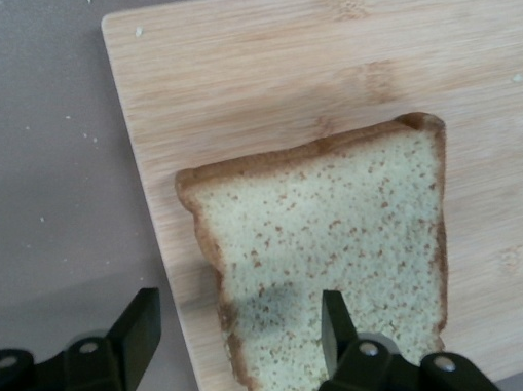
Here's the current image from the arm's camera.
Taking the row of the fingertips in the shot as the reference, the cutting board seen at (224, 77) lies above it.
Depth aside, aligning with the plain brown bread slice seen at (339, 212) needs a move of 4.0 cm right and 3.8 cm up.
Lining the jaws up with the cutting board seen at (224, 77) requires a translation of 0.8 cm left and 9.5 cm up.
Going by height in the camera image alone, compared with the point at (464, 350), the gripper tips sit higher.
